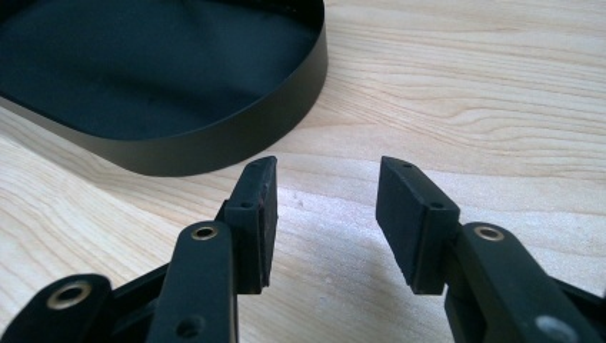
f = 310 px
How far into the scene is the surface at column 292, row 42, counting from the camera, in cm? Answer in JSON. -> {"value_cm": 19.6}
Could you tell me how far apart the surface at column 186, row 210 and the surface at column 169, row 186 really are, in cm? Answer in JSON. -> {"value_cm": 1.8}
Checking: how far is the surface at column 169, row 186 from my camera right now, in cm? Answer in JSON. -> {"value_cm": 15.1}
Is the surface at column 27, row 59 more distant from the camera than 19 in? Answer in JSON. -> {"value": false}
